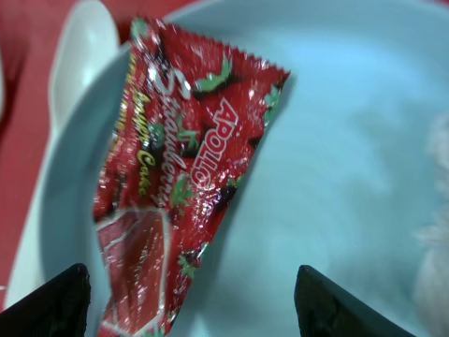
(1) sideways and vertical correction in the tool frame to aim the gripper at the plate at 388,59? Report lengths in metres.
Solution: Shift 0.063 metres to the right and 0.063 metres up.
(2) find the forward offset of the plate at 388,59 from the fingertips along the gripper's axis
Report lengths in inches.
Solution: Around 1.2 inches to go.
